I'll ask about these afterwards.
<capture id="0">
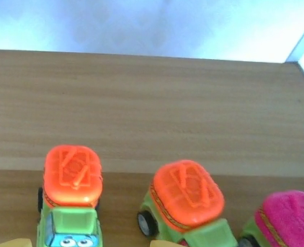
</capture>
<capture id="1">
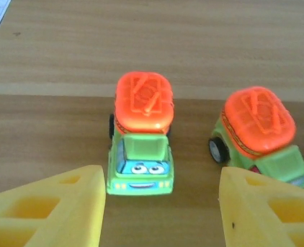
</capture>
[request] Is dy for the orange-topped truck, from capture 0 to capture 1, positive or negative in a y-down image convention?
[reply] Negative.
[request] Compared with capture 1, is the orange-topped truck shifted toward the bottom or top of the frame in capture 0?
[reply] Bottom.
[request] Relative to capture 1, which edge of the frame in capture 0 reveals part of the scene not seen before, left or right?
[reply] Right.
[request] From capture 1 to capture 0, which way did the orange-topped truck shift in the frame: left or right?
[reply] Left.
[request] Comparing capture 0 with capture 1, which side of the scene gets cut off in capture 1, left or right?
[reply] Right.
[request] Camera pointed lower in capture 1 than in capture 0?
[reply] Yes.
